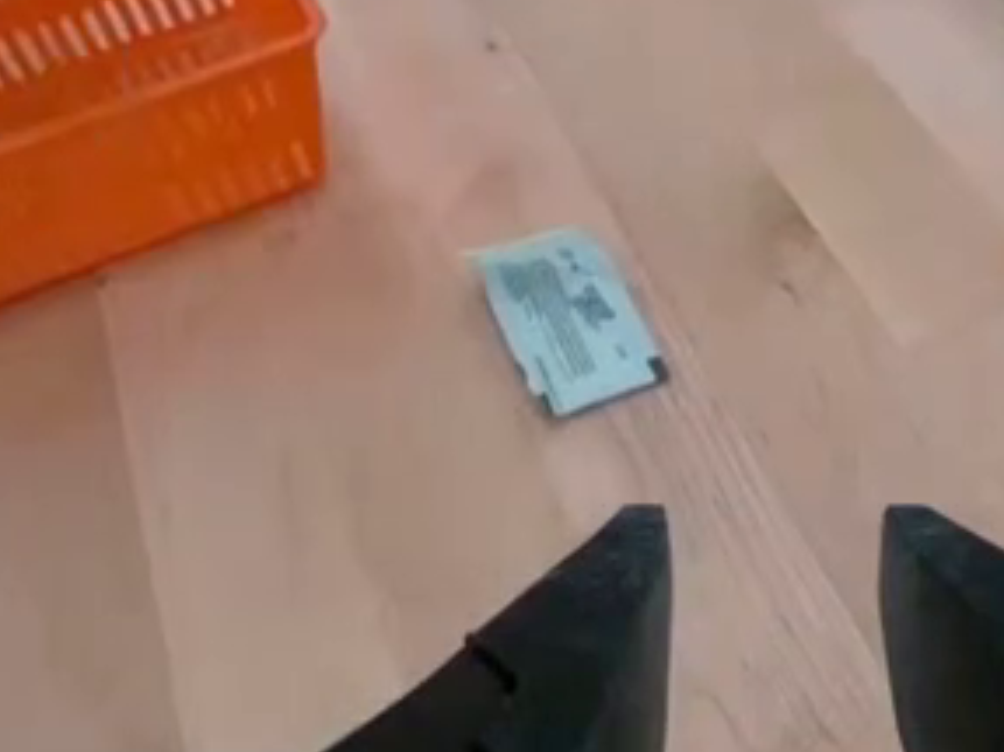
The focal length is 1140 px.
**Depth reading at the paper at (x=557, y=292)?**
about 30.3 cm

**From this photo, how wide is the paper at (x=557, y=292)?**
about 3.4 cm

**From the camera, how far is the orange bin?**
about 35.6 cm

